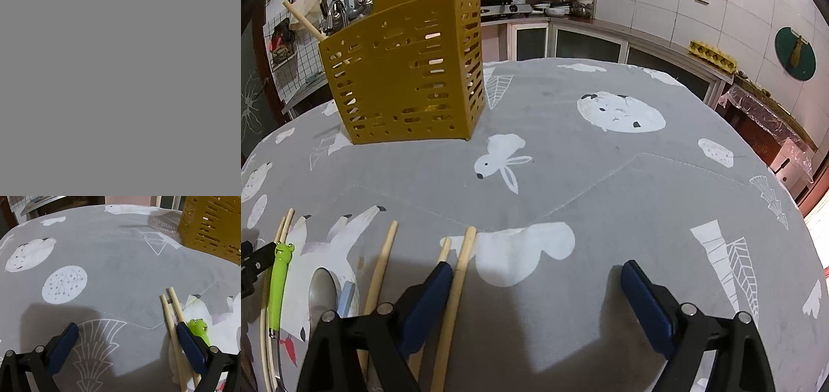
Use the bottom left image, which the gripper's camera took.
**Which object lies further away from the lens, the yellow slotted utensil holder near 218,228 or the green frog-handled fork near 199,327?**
yellow slotted utensil holder

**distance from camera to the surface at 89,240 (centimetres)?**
18.4

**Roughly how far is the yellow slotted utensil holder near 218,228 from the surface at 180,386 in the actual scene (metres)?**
0.224

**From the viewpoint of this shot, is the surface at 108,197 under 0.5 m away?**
No.

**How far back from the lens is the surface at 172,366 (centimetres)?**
9.0

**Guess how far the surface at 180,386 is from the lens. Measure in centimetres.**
7.8

